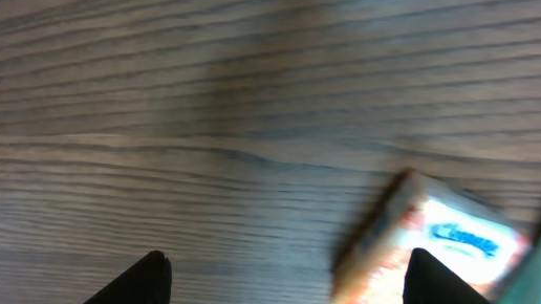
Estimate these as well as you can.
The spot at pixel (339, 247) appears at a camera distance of 0.175m.
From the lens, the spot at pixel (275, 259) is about 0.183m away.
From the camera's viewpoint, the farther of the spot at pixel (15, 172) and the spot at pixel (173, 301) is the spot at pixel (15, 172).
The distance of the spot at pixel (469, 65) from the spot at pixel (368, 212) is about 0.078m.
